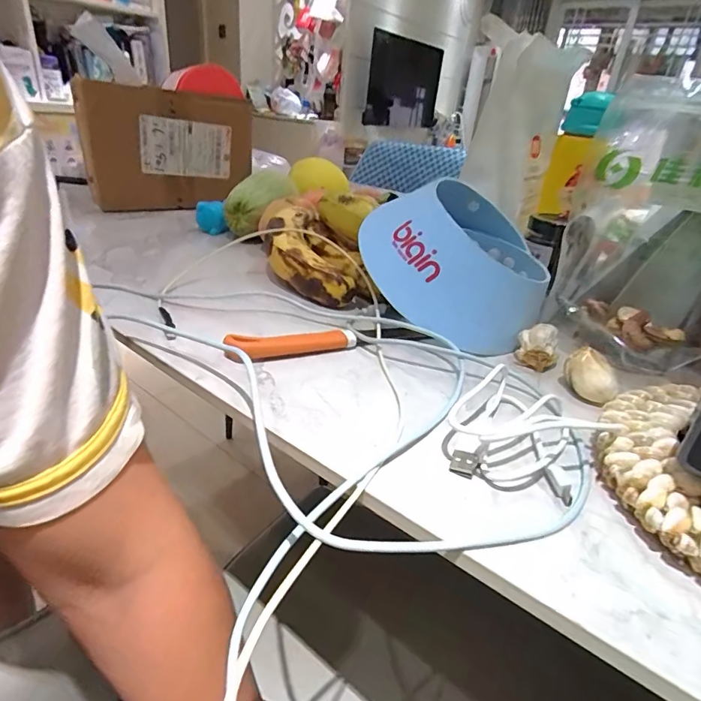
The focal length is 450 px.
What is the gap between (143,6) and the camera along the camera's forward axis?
2.016 meters

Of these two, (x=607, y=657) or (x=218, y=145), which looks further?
(x=218, y=145)

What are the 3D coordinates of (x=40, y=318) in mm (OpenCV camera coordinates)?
(-111, -11, 161)

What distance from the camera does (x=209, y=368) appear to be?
305 millimetres

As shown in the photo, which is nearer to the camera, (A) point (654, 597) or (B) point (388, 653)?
(A) point (654, 597)

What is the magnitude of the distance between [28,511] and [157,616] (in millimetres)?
80

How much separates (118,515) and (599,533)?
220 mm

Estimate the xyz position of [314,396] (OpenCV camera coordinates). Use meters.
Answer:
(-0.023, 0.030, 0.289)

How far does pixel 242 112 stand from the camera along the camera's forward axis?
67.5cm

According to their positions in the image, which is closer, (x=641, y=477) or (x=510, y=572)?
(x=510, y=572)

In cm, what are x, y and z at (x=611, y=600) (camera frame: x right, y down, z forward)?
(10.5, 10.0, 18.1)

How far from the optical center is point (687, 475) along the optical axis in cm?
21.7

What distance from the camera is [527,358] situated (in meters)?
0.340

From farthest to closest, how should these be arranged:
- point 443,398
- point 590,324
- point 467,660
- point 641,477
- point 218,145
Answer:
point 218,145 → point 467,660 → point 590,324 → point 443,398 → point 641,477

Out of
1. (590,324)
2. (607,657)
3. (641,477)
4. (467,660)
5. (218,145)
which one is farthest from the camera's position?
(218,145)

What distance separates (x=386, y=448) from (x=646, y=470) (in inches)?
5.08

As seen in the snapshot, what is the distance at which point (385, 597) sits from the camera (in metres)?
0.468

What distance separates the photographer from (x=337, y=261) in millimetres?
455

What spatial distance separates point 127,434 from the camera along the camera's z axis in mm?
198

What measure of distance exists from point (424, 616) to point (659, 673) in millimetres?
334

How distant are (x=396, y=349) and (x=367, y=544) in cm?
18.4

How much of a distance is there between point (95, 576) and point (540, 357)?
0.989ft

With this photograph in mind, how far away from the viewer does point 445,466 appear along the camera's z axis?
0.241m
